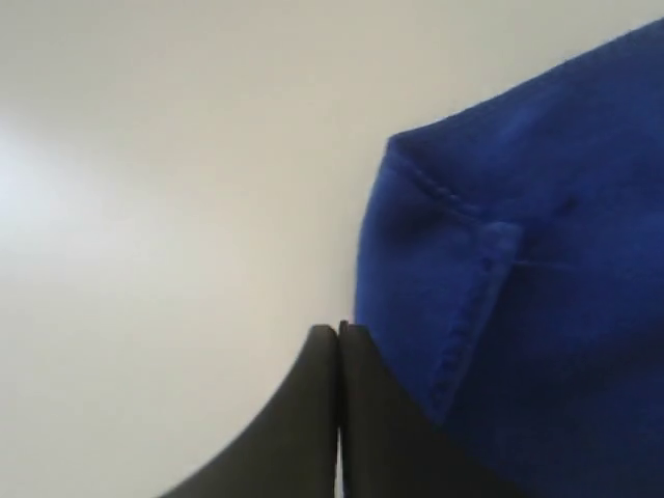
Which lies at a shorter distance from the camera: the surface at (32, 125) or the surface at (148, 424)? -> the surface at (148, 424)
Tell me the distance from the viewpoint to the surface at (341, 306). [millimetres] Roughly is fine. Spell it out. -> one hundred seventy millimetres
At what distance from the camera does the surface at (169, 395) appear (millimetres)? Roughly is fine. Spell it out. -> one hundred eighty-one millimetres
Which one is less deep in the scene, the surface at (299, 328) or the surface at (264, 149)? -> the surface at (299, 328)
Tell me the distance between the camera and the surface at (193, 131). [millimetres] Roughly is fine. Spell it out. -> two hundred nineteen millimetres
